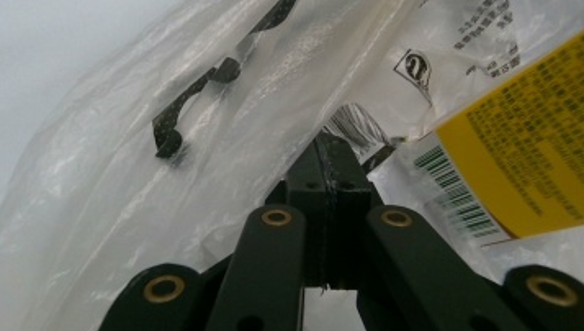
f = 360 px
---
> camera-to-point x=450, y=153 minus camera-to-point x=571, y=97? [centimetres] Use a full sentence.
Point x=450, y=153 sits deeper in the scene than point x=571, y=97, by 3.1 cm.
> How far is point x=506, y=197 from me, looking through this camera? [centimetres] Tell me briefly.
Point x=506, y=197 appears at a camera distance of 10.0 cm.
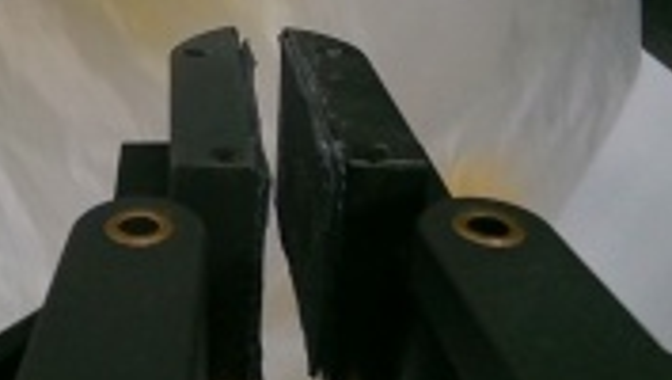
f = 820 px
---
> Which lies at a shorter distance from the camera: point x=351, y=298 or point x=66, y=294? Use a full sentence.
Weighing point x=351, y=298 against point x=66, y=294 for camera distance, the nearer is point x=66, y=294.
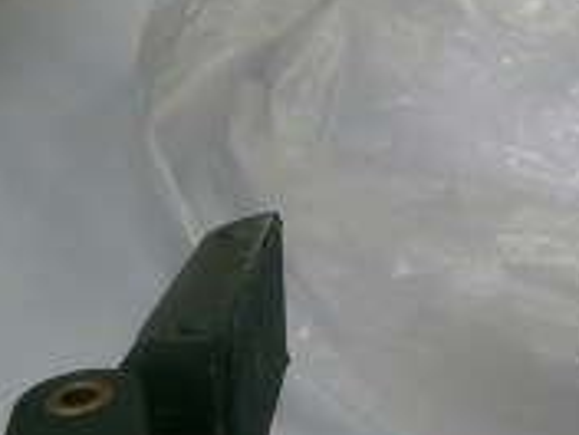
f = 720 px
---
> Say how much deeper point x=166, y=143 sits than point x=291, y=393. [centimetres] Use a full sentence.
The distance from the camera to point x=166, y=143 exceeds that to point x=291, y=393 by 6.7 cm.
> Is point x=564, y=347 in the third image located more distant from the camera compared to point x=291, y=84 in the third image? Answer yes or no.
No
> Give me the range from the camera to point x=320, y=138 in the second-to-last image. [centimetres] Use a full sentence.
The range from the camera to point x=320, y=138 in the second-to-last image is 8.6 cm.
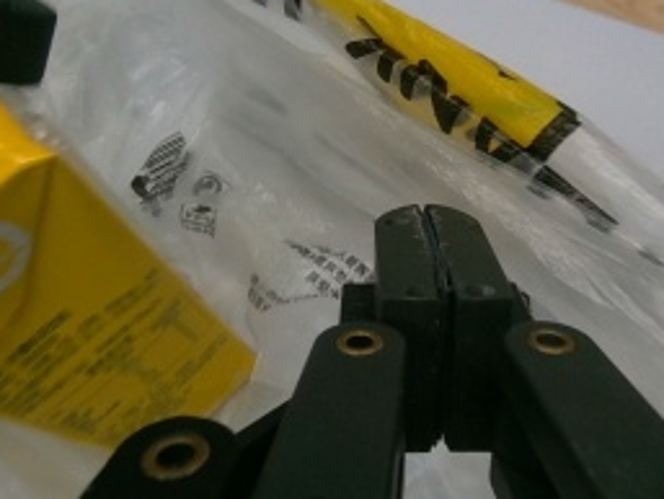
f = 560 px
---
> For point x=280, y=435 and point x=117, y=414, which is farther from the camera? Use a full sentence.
Looking at point x=280, y=435 and point x=117, y=414, the one further back is point x=117, y=414.
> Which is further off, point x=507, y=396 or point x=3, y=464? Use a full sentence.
Measured from the camera, the farther of point x=507, y=396 and point x=3, y=464 is point x=3, y=464.
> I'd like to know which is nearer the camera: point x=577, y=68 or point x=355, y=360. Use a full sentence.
Looking at point x=577, y=68 and point x=355, y=360, what sits nearer the lens is point x=355, y=360.
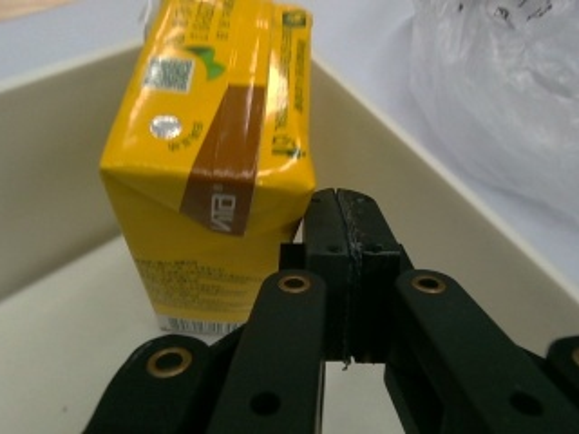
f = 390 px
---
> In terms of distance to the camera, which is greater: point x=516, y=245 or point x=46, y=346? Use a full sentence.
Depth comparison of point x=516, y=245 and point x=46, y=346: the farther is point x=46, y=346.
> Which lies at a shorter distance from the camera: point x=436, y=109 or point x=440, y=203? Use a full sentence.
Point x=436, y=109 and point x=440, y=203 differ in depth, and the closer of them is point x=440, y=203.
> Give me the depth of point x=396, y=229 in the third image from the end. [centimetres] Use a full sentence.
The distance between the lens and point x=396, y=229 in the third image from the end is 20.0 cm.
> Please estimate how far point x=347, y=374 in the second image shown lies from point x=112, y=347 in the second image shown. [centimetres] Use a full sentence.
A straight line from point x=347, y=374 in the second image shown to point x=112, y=347 in the second image shown would be 3.3 cm long.
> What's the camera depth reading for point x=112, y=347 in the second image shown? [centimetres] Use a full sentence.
The picture puts point x=112, y=347 in the second image shown at a depth of 5.7 cm.
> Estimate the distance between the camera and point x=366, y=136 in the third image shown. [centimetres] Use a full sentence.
The picture puts point x=366, y=136 in the third image shown at a depth of 22.4 cm.
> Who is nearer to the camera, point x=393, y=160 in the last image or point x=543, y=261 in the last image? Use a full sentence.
Out of point x=393, y=160 in the last image and point x=543, y=261 in the last image, closest to the camera is point x=543, y=261 in the last image.
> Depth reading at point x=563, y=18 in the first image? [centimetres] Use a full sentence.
The distance from the camera to point x=563, y=18 in the first image is 18.5 cm.
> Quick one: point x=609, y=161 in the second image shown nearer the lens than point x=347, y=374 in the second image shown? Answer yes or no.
No
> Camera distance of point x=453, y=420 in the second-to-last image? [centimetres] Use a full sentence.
From where the picture was taken, point x=453, y=420 in the second-to-last image is about 8.0 cm away.
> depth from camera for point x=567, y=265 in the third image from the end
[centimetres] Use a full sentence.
Point x=567, y=265 in the third image from the end is at a depth of 17.6 cm.
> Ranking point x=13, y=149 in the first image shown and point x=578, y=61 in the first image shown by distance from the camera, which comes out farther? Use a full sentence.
Of point x=13, y=149 in the first image shown and point x=578, y=61 in the first image shown, the one sitting further away is point x=13, y=149 in the first image shown.
